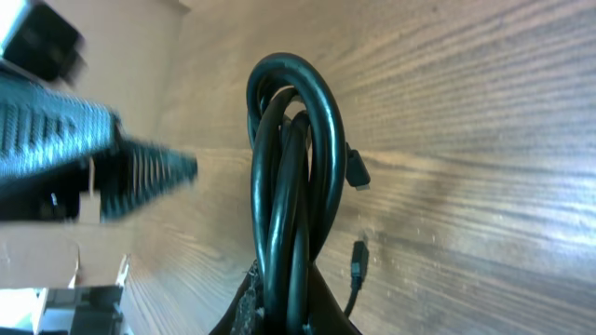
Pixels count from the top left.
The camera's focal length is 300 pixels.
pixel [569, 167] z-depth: 7 inches
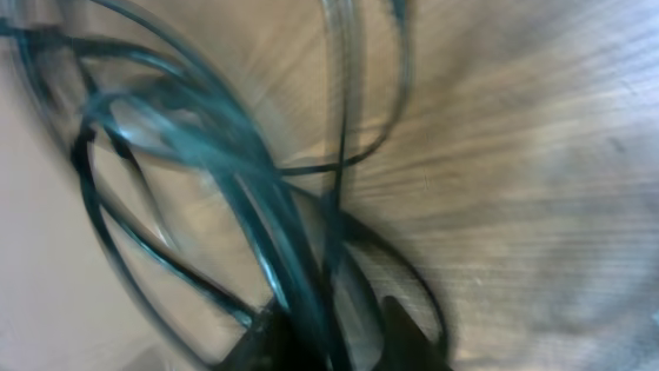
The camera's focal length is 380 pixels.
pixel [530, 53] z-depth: 7 inches
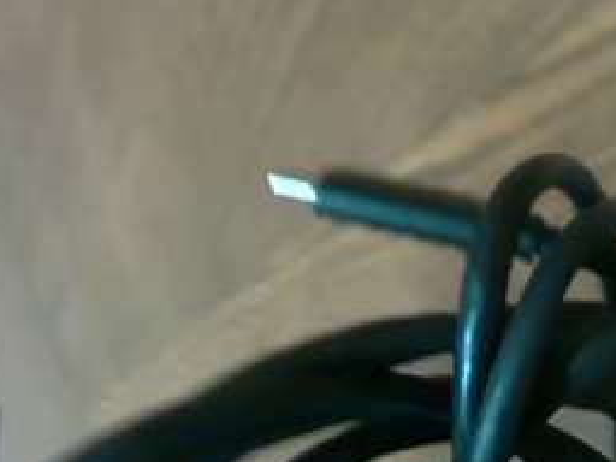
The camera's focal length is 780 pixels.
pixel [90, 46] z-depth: 21 inches
